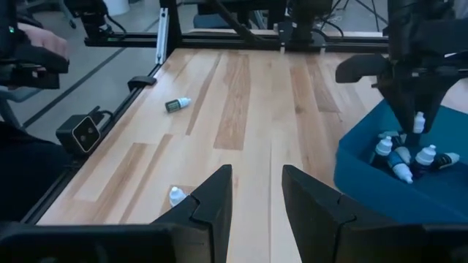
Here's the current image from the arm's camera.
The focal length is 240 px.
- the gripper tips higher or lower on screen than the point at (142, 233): higher
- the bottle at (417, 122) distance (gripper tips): 301 mm
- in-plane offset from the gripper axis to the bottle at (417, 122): 226 mm right, 38 mm down
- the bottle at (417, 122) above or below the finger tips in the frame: above
